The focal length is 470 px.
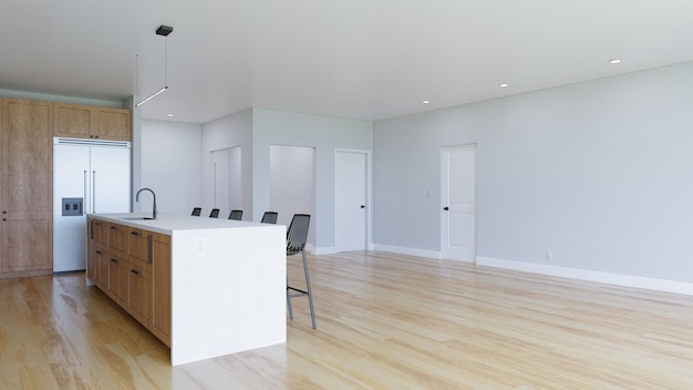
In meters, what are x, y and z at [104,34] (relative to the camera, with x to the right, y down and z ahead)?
(-2.22, -1.47, 4.29)

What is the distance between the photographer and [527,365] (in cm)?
303

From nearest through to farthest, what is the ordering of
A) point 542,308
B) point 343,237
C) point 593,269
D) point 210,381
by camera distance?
point 210,381 < point 542,308 < point 593,269 < point 343,237

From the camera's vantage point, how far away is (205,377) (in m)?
2.80

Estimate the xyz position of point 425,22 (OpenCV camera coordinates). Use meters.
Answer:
(0.68, -1.48, 4.01)

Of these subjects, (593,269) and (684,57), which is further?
(593,269)

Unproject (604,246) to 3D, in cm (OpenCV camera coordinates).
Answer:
(325, 65, 588)

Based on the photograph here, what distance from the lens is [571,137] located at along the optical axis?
6.20 m

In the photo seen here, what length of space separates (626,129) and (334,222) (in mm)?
5026

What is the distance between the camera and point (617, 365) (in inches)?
120

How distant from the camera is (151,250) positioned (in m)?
3.33

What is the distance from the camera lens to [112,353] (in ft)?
10.5

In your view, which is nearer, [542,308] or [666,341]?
[666,341]

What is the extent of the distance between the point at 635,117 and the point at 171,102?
6.62 meters

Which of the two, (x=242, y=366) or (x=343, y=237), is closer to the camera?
(x=242, y=366)

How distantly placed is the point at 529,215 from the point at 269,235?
4.58 metres

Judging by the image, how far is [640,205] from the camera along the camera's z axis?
5.57 m

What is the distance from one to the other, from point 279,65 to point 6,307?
3.69 m

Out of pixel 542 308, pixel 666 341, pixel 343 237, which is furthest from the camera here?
pixel 343 237

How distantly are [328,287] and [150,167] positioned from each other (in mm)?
5631

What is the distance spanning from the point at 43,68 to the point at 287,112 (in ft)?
12.3

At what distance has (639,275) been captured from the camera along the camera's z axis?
5570mm

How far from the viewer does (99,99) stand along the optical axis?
282 inches
